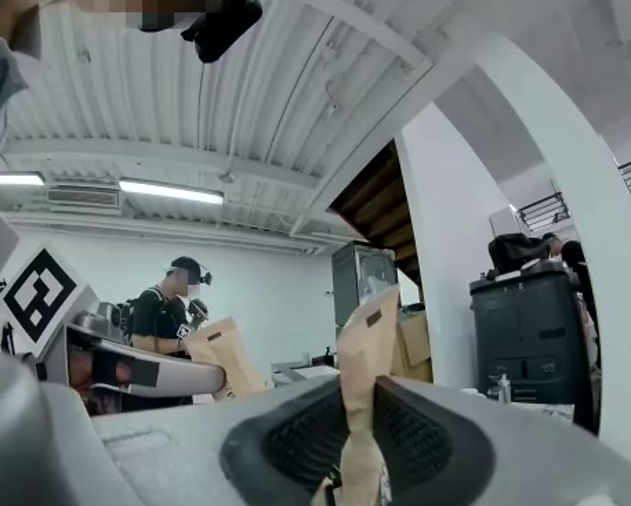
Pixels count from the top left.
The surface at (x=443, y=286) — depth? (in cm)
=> Relative to the camera, the surface at (x=443, y=286) sits at a depth of 110.7 cm.
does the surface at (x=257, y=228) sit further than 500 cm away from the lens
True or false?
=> False
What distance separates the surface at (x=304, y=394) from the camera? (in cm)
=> The distance between the lens and the surface at (x=304, y=394) is 7.2 cm.
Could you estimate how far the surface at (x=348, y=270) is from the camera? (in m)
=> The camera sees the surface at (x=348, y=270) at a depth of 2.093 m.
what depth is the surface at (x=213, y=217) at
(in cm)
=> The distance between the lens and the surface at (x=213, y=217) is 337.3 cm.
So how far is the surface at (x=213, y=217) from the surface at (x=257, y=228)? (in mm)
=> As the crow flies, the surface at (x=213, y=217) to the surface at (x=257, y=228) is 761 mm.
